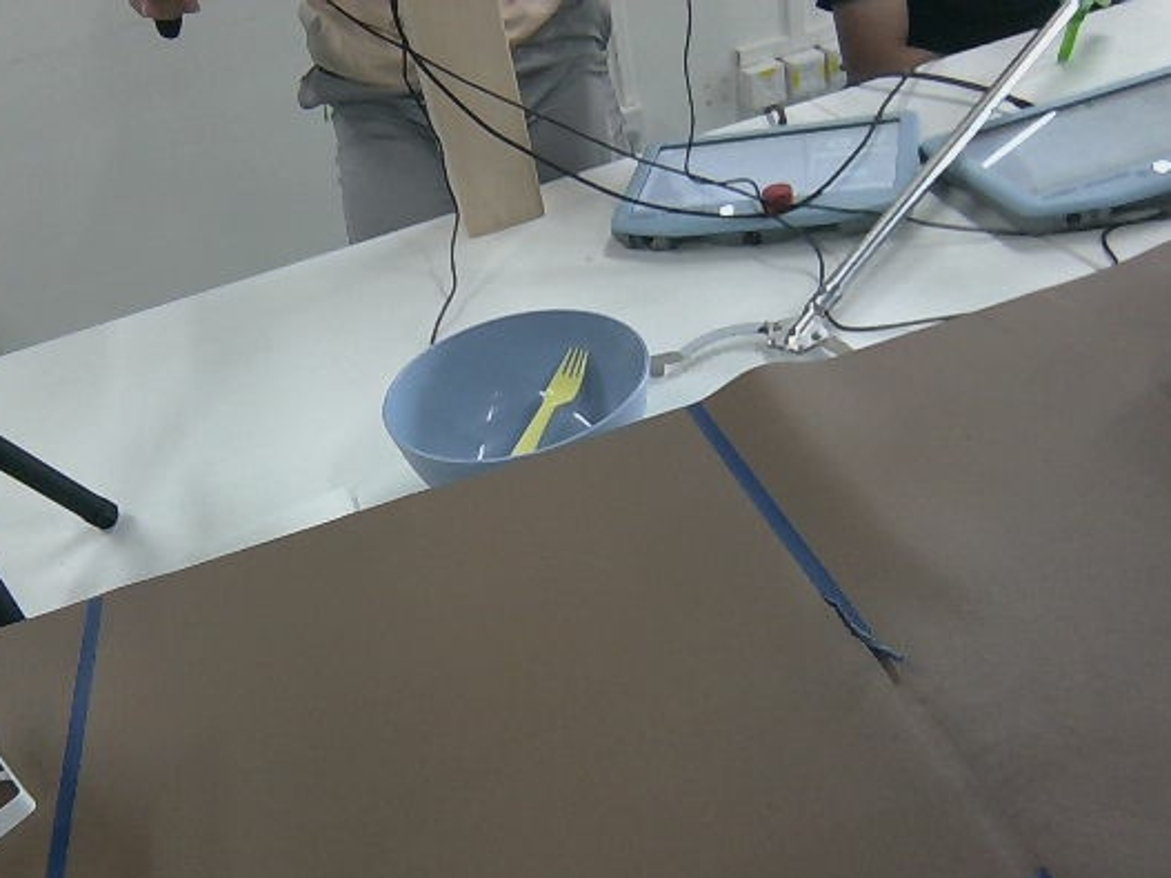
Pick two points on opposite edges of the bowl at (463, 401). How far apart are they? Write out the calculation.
Real span ≈ 19.4 cm
Edges: (387, 429), (642, 344)
Apparent span = sqrt((642 - 387)^2 + (429 - 344)^2) = 269 px
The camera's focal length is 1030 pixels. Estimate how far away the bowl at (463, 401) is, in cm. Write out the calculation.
Depth = focal length * real span / apparent span = 1030 * 19.4 / 269 = 74.3 cm
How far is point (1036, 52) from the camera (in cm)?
101.9
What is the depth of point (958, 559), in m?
0.509
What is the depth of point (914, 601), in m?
0.495
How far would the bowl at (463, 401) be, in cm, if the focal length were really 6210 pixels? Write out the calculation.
Depth = focal length * real span / apparent span = 6210 * 19.4 / 269 = 447.9 cm
